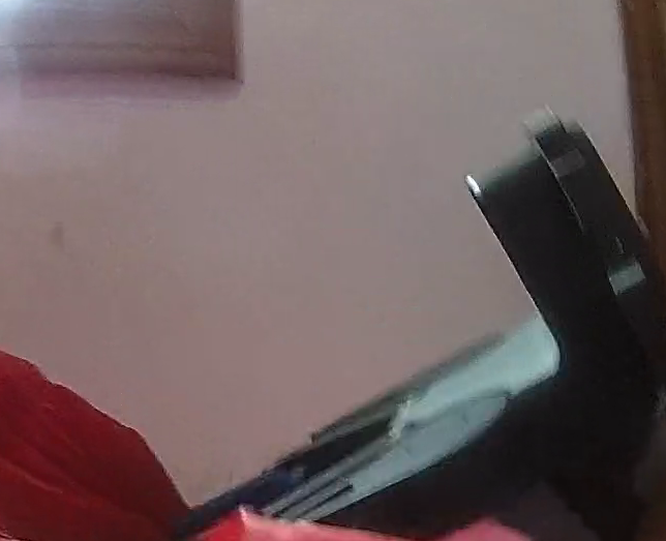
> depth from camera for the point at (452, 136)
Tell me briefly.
Roughly 29.7 inches from the viewpoint.
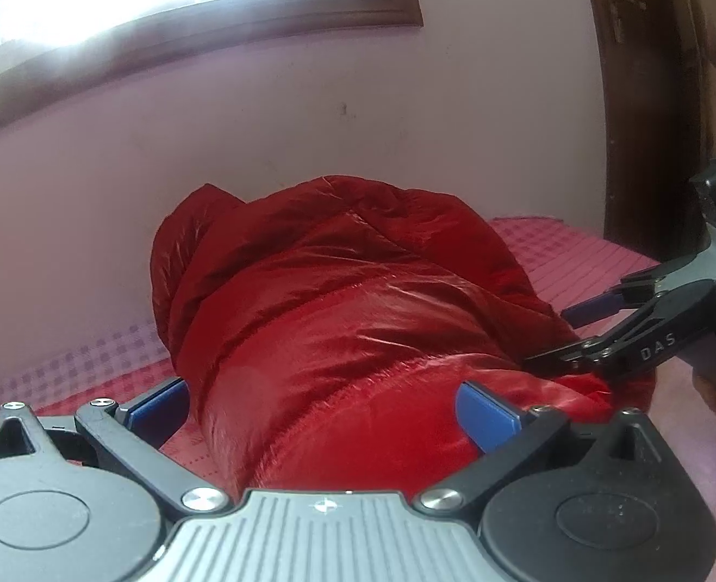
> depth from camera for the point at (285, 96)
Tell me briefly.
Roughly 18.3 inches from the viewpoint.
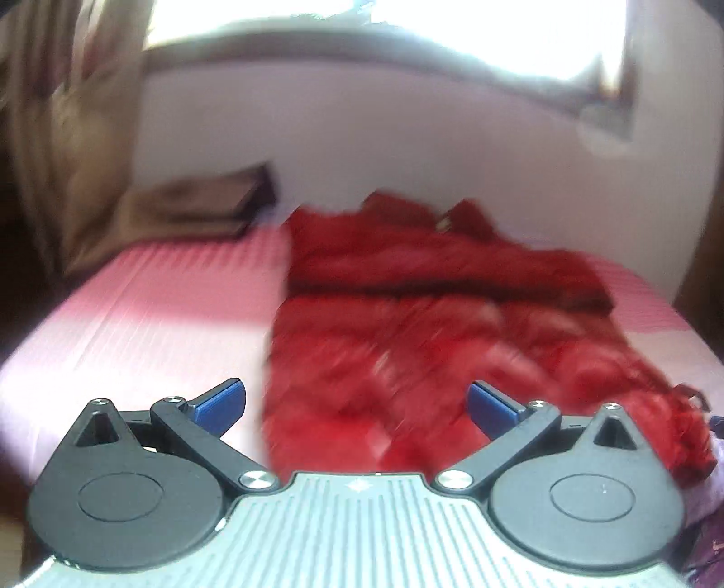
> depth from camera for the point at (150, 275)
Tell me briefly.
Roughly 16.5 inches from the viewpoint.
